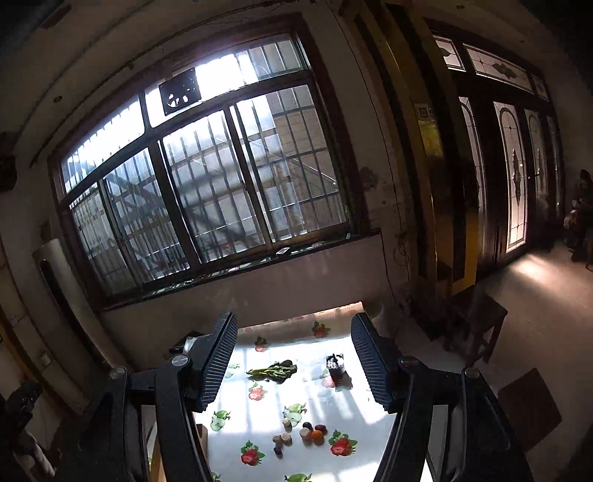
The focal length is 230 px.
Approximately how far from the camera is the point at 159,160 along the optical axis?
1381 millimetres

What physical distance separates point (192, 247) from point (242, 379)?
3.841ft

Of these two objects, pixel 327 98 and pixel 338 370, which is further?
pixel 327 98

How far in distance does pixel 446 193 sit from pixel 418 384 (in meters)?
1.40

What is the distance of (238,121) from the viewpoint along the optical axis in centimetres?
133.0

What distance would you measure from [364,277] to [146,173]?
1.85m

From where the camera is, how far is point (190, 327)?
1.69 m

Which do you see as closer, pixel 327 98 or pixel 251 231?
pixel 327 98

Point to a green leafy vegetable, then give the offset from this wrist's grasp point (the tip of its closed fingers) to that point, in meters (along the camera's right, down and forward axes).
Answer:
(273, 370), offset (-0.071, 0.380, 0.621)

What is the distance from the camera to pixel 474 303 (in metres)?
1.05

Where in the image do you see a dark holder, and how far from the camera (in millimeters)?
[335, 367], 662 millimeters

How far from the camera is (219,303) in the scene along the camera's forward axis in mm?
1621

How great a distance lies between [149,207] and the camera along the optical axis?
1.50m

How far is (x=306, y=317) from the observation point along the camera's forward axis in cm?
94.1

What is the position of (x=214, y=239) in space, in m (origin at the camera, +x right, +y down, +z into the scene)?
(-0.589, -0.125, 1.641)

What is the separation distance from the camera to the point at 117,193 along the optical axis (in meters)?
1.44

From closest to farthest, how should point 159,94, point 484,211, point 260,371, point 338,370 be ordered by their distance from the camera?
point 338,370
point 260,371
point 159,94
point 484,211

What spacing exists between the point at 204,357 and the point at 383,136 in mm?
1576

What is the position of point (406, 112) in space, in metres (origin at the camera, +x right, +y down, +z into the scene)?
(0.656, -0.831, 1.009)
